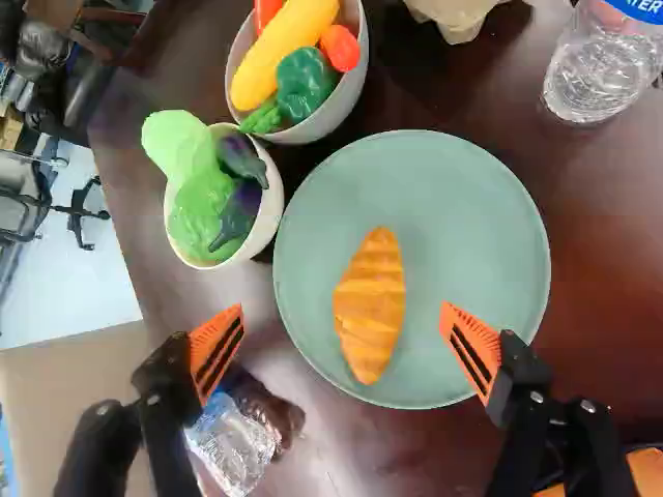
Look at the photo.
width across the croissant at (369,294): 6 centimetres.
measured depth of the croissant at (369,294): 21 centimetres.
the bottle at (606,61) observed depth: 14 centimetres.
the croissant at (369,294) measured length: 13 centimetres.
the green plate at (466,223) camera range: 21 centimetres.
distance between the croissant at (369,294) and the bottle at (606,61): 21 centimetres.
